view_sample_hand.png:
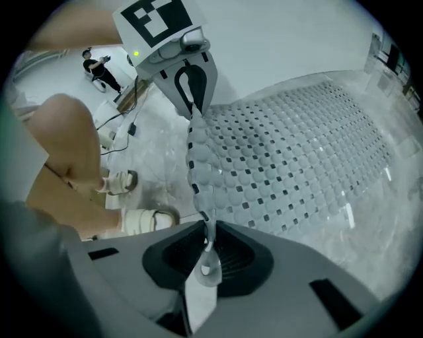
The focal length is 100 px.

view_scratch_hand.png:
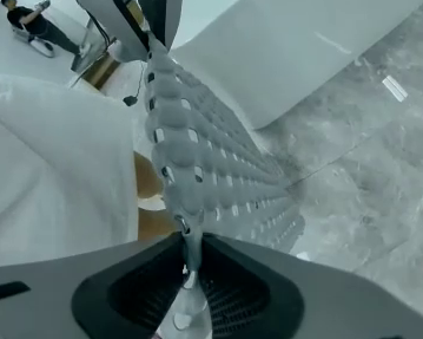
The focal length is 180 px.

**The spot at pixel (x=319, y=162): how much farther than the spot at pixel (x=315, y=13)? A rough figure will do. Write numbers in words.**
thirty centimetres

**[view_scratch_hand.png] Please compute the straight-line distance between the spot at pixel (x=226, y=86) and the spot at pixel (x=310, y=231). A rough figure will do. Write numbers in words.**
sixty-two centimetres

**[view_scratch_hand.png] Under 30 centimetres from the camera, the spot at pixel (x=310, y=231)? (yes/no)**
no

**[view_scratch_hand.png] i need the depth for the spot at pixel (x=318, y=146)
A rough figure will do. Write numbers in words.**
sixty-eight centimetres

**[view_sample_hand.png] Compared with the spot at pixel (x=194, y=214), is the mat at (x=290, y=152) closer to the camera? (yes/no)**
yes

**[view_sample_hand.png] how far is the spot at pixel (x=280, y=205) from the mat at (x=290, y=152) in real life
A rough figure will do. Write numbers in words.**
eleven centimetres

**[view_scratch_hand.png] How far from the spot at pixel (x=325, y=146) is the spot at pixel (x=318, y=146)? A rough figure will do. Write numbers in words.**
three centimetres

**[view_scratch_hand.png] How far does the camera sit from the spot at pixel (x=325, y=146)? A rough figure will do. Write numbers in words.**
sixty-six centimetres

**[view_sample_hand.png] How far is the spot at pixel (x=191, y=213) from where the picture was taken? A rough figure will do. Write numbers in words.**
twenty-five centimetres

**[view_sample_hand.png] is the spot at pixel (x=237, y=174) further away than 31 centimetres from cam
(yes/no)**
no

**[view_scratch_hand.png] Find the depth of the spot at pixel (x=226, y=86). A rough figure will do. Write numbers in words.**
fifty-one centimetres

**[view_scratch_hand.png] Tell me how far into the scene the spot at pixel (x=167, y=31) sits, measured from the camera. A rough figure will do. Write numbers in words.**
fourteen centimetres

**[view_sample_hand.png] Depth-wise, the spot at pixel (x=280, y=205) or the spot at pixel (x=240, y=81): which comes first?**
the spot at pixel (x=280, y=205)

